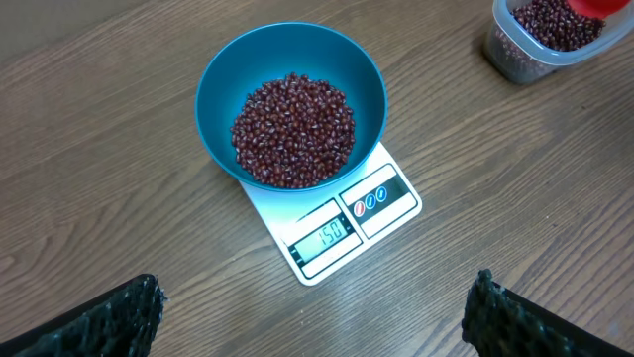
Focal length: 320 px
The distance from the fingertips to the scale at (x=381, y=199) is 25 centimetres.
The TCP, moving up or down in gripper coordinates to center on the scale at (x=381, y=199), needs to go 10 centimetres down.
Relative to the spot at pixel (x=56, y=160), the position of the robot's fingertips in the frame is lower.
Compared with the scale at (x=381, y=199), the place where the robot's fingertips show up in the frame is lower.
